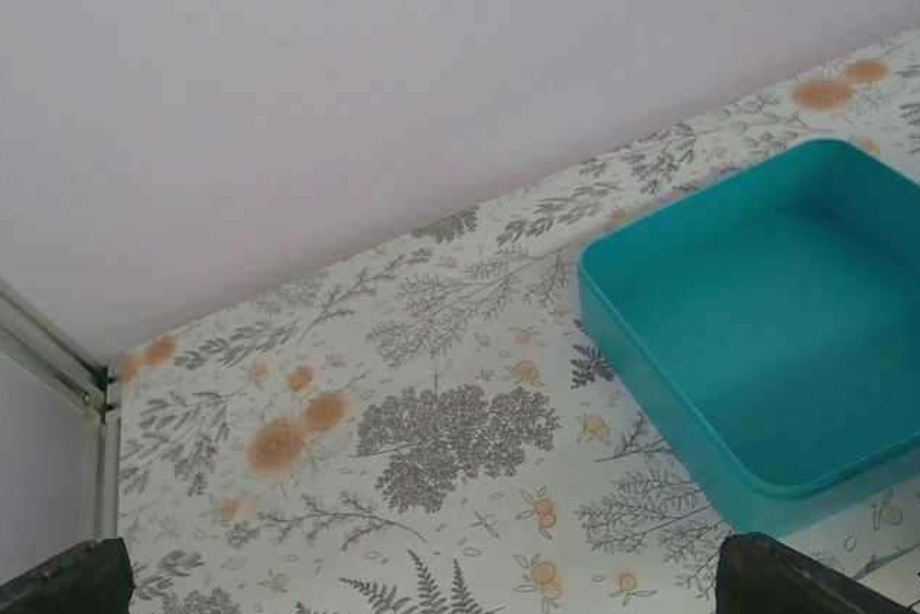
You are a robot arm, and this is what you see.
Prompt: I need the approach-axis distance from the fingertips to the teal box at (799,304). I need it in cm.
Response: Roughly 28.8 cm.

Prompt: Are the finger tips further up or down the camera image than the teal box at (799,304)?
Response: In the camera image, the finger tips appear further down.

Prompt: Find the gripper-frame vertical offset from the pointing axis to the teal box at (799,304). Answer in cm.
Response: It's 6.7 cm down in the gripper's frame.

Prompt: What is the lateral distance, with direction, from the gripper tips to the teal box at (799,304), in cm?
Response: Probably 23.5 cm to the right.

